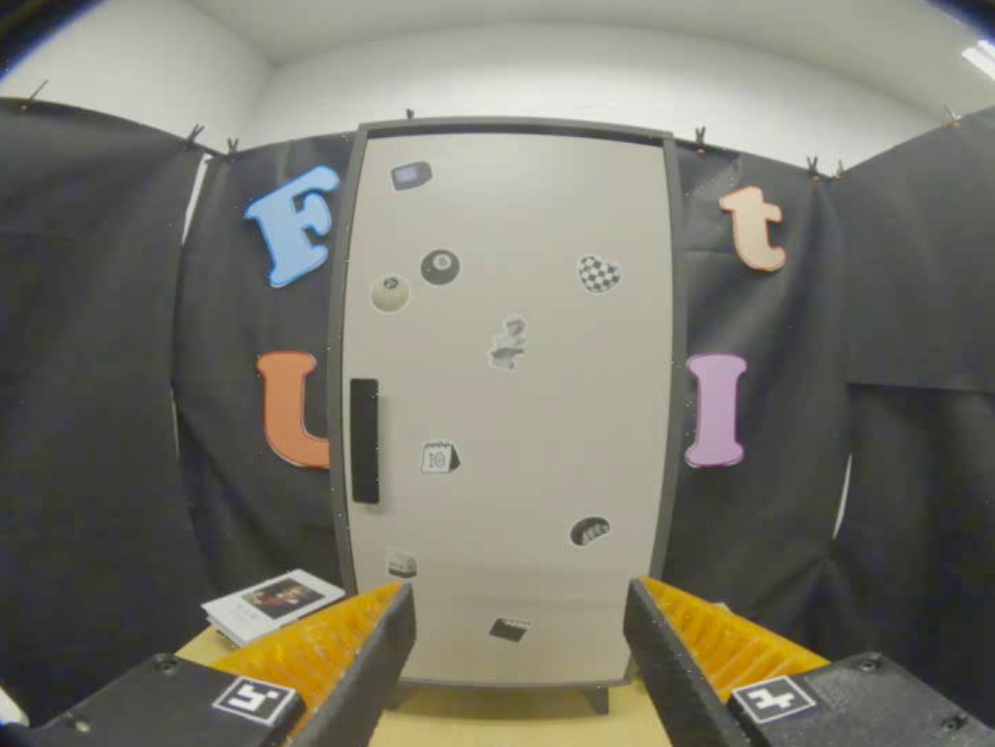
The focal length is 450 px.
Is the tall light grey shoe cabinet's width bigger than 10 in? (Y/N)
Y
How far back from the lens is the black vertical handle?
It's roughly 17.4 in from the lens.
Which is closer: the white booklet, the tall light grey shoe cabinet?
The tall light grey shoe cabinet is closer.
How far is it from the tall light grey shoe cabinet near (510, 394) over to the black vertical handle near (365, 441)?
Somewhere around 6.3 in.
